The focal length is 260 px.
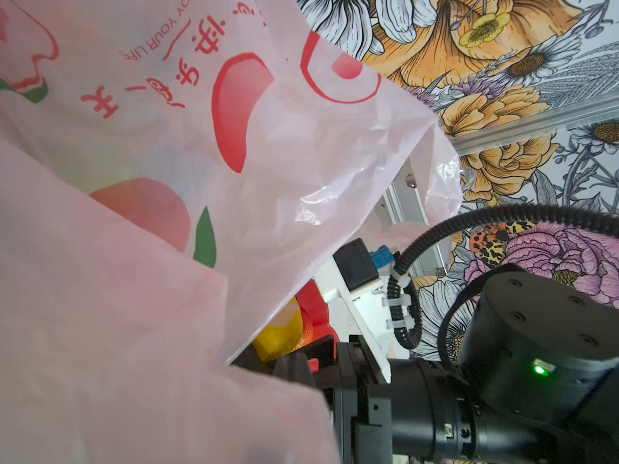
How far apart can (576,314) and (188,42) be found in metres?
0.262

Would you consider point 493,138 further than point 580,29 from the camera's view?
Yes

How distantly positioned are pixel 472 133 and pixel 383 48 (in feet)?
1.347

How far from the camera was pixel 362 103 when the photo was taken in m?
0.188

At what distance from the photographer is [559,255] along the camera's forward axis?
24.52 inches

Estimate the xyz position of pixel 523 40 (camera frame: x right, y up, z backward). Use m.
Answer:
(0.358, 0.301, -0.453)

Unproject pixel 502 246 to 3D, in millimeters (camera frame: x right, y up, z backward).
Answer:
(480, -31, -685)

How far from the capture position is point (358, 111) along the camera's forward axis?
0.186m

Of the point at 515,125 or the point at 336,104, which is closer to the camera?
the point at 336,104

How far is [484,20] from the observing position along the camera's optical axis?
41.4 centimetres

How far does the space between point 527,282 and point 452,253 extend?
64.3cm

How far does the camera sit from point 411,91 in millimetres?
563

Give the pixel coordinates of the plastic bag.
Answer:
[132, 161]

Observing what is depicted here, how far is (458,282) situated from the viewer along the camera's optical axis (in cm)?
73.2

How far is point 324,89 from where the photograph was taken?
185 mm

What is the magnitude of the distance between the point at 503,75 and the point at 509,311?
0.573m

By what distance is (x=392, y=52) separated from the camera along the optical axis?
0.463 metres

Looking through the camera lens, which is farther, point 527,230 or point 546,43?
point 527,230
